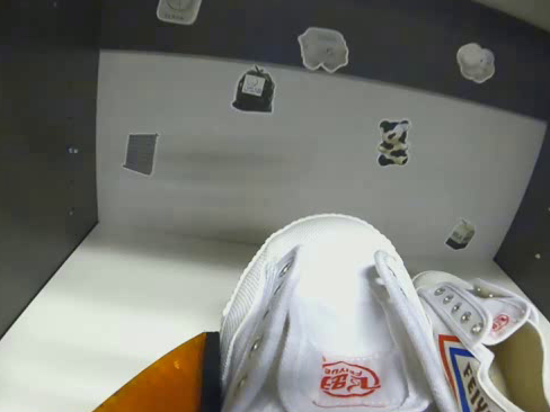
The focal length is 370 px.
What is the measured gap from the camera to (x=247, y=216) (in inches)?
15.84

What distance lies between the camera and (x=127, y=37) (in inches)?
11.33

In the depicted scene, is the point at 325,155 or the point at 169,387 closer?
the point at 169,387

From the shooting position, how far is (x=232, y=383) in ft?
0.324

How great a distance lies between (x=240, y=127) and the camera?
0.346m

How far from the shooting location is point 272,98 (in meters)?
0.331

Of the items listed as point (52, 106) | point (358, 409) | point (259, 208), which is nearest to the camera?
point (358, 409)

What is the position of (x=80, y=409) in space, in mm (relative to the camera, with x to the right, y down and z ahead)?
(-120, 159, 178)

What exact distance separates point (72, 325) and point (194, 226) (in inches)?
7.69

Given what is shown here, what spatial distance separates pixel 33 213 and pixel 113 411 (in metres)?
0.226

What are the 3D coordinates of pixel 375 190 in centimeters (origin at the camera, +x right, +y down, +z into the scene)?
(11.3, -1.7, 39.0)

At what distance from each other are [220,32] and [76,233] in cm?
27.1

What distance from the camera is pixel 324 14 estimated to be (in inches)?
11.31

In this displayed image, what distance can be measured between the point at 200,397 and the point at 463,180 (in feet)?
1.303

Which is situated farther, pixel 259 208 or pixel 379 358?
pixel 259 208

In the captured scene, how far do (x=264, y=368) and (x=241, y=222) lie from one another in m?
0.307

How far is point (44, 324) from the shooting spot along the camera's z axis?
23.6cm

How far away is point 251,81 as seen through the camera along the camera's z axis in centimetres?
32.1

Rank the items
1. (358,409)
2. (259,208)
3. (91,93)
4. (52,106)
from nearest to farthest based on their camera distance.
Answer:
(358,409), (52,106), (91,93), (259,208)

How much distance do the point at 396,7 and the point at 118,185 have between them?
36.2 centimetres

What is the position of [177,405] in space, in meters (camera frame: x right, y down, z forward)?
(-0.024, 0.064, 0.084)

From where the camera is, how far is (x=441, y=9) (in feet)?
0.930
